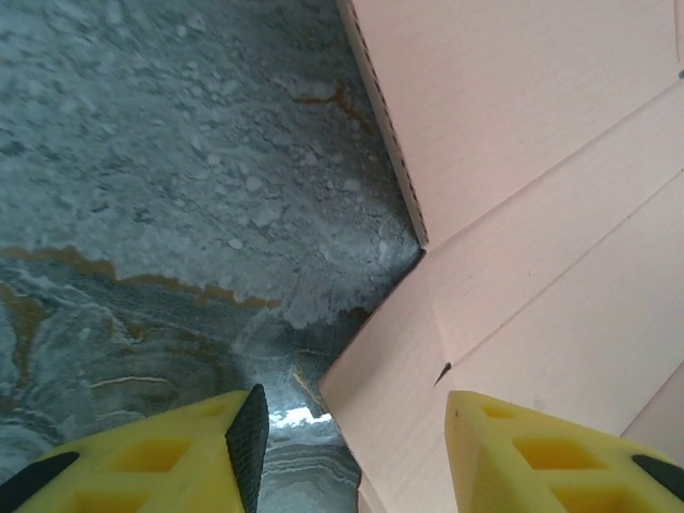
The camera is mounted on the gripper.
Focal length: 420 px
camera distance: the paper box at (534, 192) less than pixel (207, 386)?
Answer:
No
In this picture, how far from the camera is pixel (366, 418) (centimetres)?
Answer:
Roughly 11.7 centimetres
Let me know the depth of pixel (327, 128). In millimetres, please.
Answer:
Roughly 97 millimetres
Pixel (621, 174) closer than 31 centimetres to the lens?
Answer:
Yes
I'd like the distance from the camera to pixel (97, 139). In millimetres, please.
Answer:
Roughly 75 millimetres
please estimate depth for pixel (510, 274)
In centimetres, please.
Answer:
Roughly 13.8 centimetres
